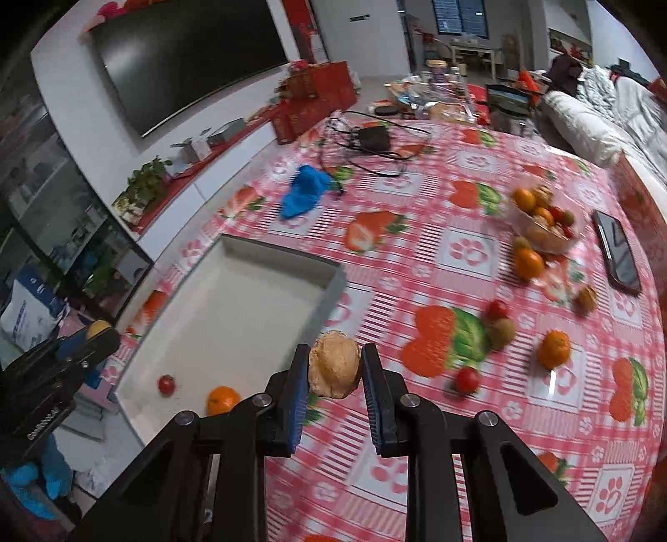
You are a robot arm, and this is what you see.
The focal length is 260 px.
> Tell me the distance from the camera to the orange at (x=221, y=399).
Around 0.201 metres.
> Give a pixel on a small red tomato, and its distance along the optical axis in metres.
(x=166, y=384), 0.232 metres
